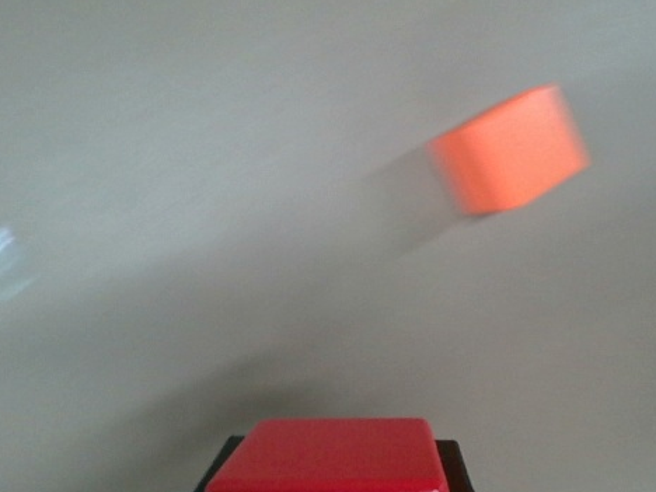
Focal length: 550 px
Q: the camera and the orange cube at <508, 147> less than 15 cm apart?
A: No
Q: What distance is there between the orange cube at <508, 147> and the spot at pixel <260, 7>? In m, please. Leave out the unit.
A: 0.150
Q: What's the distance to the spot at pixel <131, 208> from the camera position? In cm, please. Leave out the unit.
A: 27.8
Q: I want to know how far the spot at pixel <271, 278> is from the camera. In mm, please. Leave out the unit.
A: 294
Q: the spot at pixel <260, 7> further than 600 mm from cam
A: No
